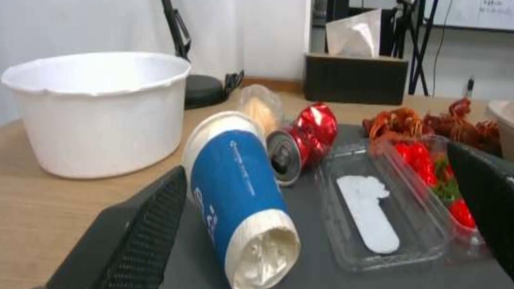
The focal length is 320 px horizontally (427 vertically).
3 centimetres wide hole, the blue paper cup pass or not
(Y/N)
N.

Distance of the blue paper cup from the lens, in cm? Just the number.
24.6

